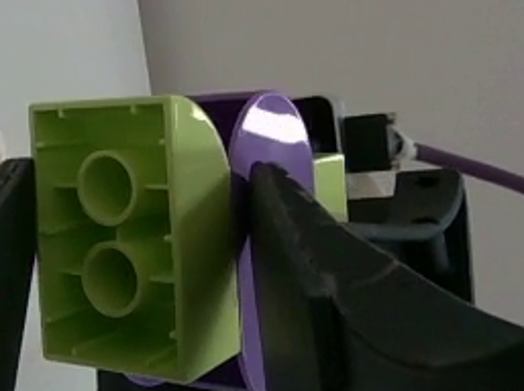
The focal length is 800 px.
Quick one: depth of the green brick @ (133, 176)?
13.6 centimetres
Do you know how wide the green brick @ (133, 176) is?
3.4 centimetres
